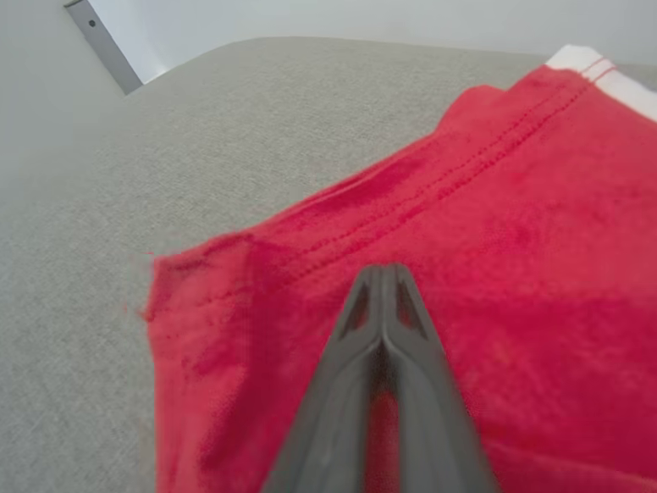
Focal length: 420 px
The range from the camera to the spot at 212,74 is 38.5 centimeters.
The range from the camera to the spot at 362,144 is 20.8 centimeters.
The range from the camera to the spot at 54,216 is 28.0 centimeters.
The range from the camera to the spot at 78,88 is 93.0 centimeters.
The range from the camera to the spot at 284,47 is 40.5 centimeters.
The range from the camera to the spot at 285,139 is 24.2 centimeters.
